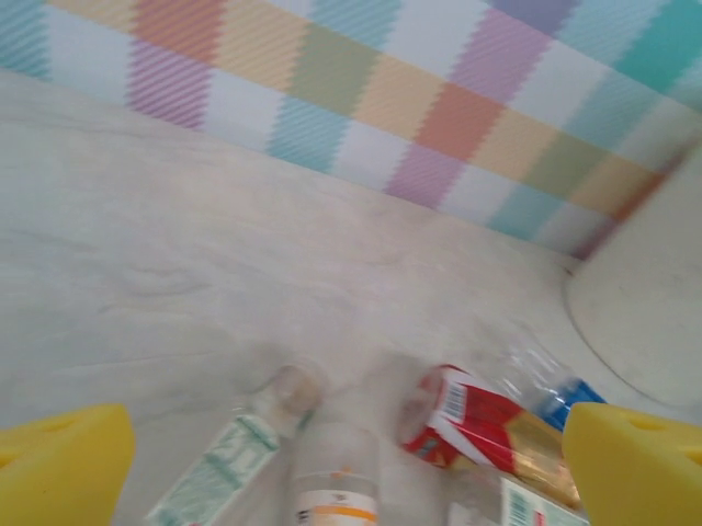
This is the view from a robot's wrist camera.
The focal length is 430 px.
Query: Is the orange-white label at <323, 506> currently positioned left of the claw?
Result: yes
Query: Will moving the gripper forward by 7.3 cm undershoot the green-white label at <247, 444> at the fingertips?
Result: yes
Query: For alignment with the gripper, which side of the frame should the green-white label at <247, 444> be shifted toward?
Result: right
